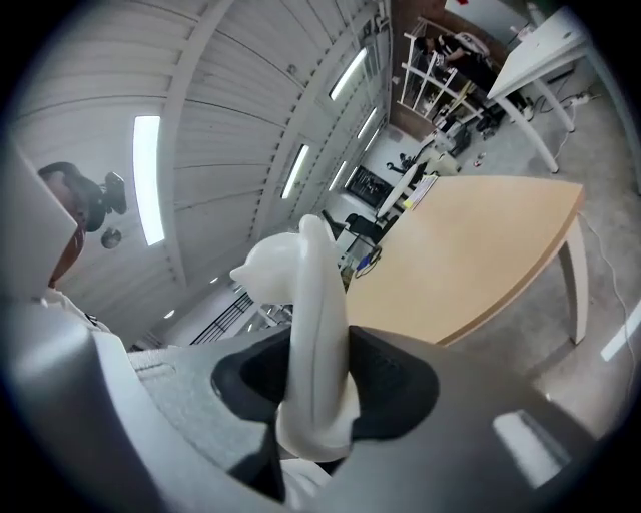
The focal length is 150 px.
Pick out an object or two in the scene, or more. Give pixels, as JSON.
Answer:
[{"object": "soap dish", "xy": [313, 331]}]

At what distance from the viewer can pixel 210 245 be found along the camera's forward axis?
2049mm

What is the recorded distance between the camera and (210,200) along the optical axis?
5.186 feet

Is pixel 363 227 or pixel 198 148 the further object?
pixel 363 227

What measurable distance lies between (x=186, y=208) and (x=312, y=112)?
2.29 meters

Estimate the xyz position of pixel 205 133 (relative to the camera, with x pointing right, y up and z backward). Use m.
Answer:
(-1.098, 1.082, -0.980)

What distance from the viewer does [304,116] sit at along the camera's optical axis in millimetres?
1766

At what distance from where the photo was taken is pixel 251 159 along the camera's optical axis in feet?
5.67

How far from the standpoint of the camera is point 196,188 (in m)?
1.30

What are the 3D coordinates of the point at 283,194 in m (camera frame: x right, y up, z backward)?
(-0.733, 1.000, -2.557)

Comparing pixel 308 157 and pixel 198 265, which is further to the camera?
pixel 308 157

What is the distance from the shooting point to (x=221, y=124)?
1052 mm

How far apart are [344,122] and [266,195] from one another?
8.057 feet

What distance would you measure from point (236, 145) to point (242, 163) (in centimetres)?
27.6

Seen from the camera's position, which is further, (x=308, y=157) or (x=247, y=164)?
(x=308, y=157)

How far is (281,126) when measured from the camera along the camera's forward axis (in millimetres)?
1725

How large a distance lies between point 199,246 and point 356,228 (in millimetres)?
2357

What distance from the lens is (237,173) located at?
1.69 metres
